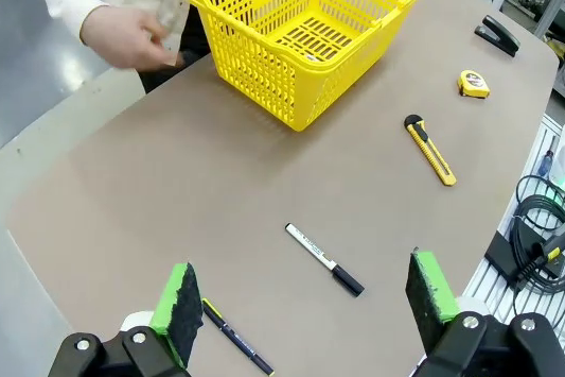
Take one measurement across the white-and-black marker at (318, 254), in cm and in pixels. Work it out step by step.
Actual span ≈ 13.6 cm
Opposite edges: (286, 226), (360, 292)
Apparent span = √((360 − 286)² + (292 − 226)²) = 99 px
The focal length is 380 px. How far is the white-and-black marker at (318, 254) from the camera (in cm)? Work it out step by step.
Distance from the camera = focal length × actual span ÷ apparent span = 380 × 13.6 ÷ 99 = 52.2 cm
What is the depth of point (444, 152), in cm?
62.9
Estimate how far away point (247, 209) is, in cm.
53.4
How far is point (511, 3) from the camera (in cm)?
271.4
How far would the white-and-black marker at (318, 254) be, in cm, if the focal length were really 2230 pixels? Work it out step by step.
Distance from the camera = focal length × actual span ÷ apparent span = 2230 × 13.6 ÷ 99 = 306.3 cm
